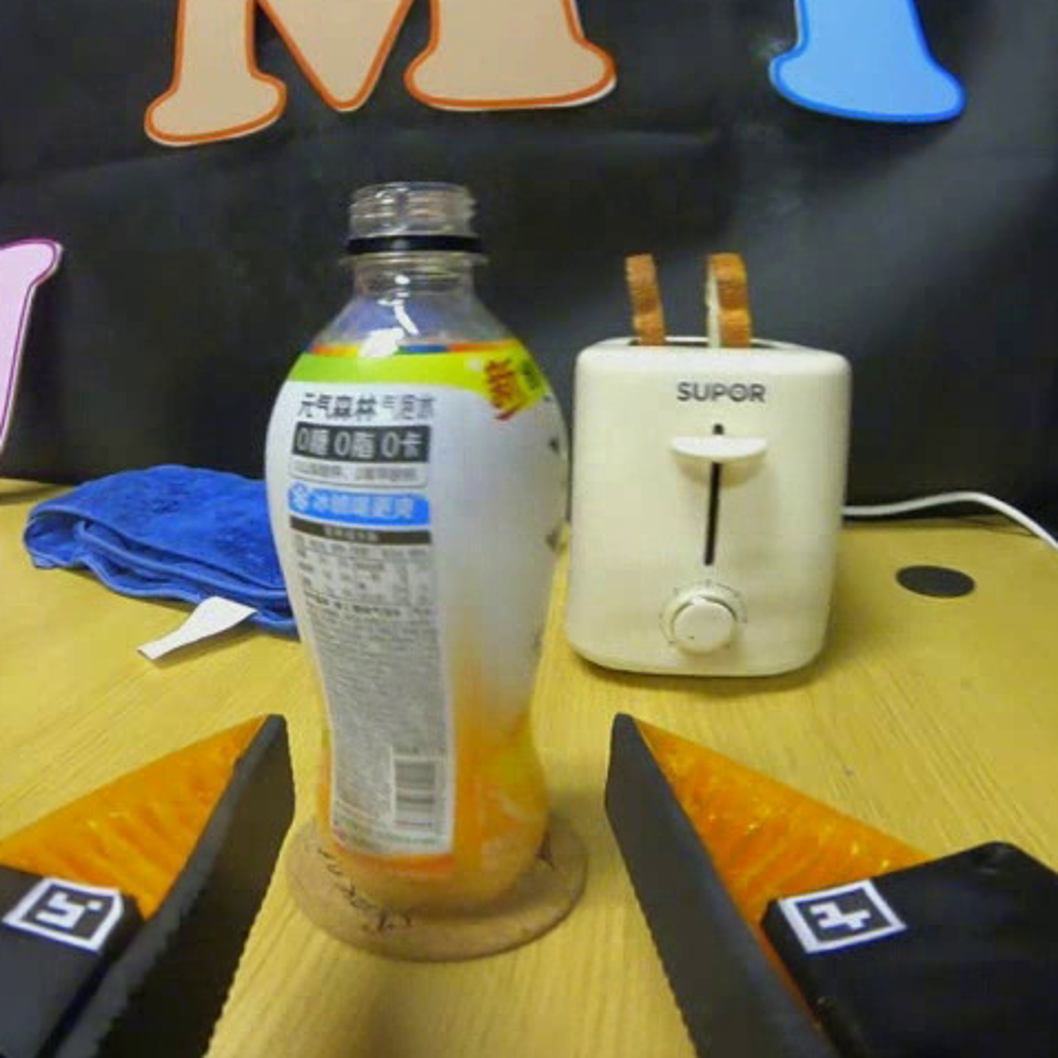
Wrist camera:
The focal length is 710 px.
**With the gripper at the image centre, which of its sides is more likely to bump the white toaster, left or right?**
right

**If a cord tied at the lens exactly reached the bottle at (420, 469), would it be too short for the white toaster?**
yes

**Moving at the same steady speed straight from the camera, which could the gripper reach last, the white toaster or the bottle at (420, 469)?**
the white toaster

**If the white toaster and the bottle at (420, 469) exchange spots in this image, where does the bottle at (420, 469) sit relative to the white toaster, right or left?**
right

